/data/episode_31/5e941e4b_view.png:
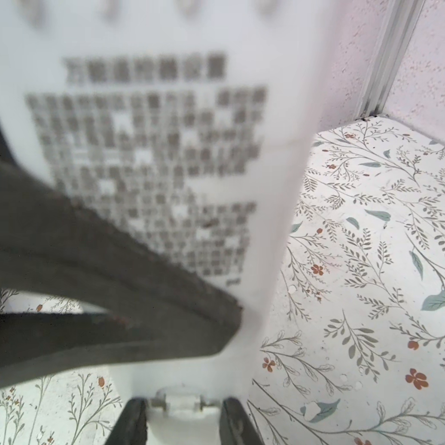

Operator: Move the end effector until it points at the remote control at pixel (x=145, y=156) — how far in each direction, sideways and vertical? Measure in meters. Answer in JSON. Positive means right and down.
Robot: {"right_m": -0.005, "down_m": -0.080}
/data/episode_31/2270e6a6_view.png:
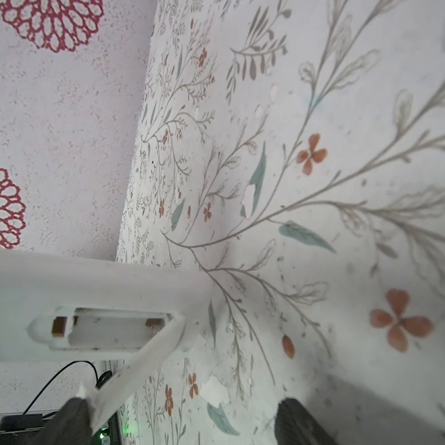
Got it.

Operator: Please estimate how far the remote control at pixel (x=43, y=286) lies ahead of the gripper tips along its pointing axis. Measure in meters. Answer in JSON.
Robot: {"estimate_m": 0.034}
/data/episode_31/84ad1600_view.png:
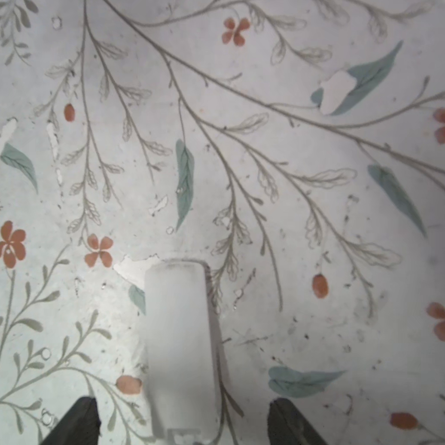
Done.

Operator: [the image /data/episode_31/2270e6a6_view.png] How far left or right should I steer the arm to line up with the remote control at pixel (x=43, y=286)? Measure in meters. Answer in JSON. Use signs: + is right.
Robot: {"right_m": -0.054}
